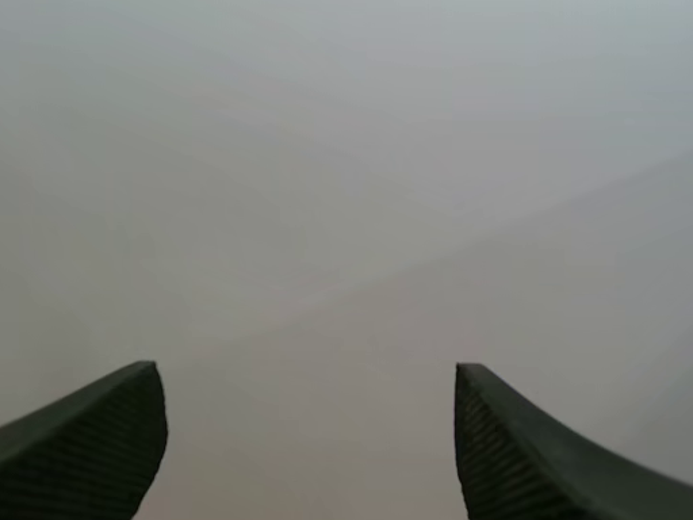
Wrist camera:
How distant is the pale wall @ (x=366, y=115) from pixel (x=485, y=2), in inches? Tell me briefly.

I get 4.1 inches.

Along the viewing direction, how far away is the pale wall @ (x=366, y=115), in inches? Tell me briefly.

Roughly 13.9 inches from the viewpoint.

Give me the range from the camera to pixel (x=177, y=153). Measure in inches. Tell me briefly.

14.5 inches from the camera.

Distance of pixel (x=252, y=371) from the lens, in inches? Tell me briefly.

It's roughly 17.9 inches from the lens.

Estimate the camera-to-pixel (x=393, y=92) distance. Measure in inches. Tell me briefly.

About 13.6 inches from the camera.

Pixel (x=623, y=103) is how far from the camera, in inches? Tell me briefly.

It's about 13.6 inches away.

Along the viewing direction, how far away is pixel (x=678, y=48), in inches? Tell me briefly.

Depth: 12.9 inches.

